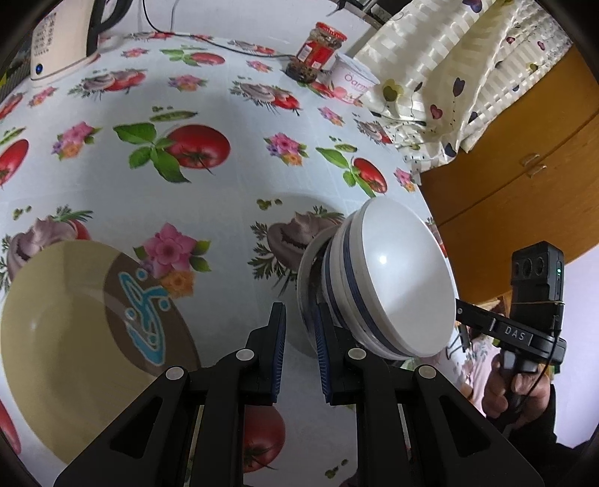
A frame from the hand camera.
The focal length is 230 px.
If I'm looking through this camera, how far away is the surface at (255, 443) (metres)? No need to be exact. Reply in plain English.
The depth of the surface at (255, 443) is 0.12 m.
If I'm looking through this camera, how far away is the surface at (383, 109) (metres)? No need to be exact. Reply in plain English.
The depth of the surface at (383, 109) is 0.56 m.
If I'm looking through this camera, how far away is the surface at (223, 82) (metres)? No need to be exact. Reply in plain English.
The depth of the surface at (223, 82) is 0.26 m.
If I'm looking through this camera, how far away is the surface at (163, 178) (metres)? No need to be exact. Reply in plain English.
The depth of the surface at (163, 178) is 0.16 m.
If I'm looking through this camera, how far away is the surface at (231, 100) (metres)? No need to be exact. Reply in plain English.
The depth of the surface at (231, 100) is 0.24 m.
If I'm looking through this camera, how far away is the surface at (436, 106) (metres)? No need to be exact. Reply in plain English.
The depth of the surface at (436, 106) is 0.53 m.
